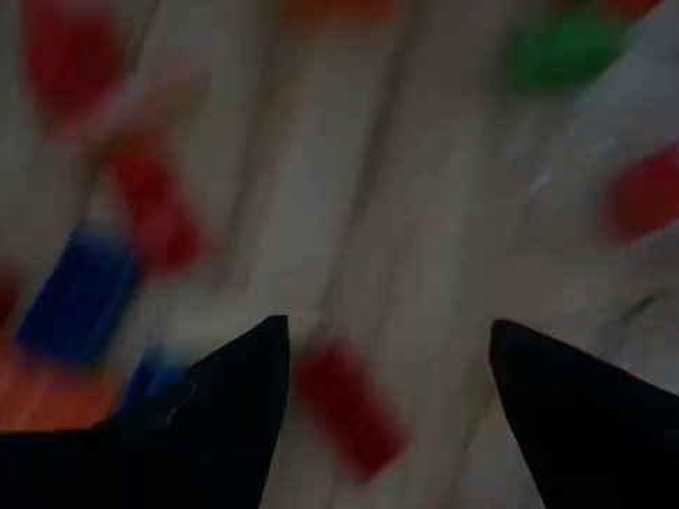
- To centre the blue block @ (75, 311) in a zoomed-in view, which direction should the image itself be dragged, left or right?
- Right
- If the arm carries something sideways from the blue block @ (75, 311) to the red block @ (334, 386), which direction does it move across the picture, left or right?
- Right
